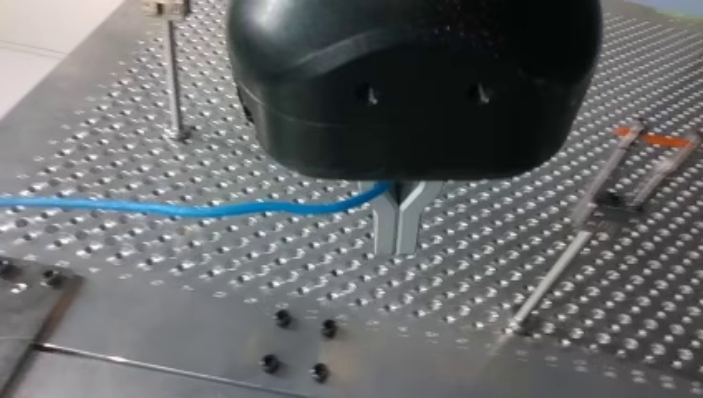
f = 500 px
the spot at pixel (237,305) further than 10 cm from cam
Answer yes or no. yes
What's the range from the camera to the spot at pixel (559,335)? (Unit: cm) 34.7 cm
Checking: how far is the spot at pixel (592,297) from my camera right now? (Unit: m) 0.375 m
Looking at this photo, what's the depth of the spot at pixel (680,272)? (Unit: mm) 410 mm
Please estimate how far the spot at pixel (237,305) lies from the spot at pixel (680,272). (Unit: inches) 13.8 in
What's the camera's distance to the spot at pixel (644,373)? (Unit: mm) 337 mm
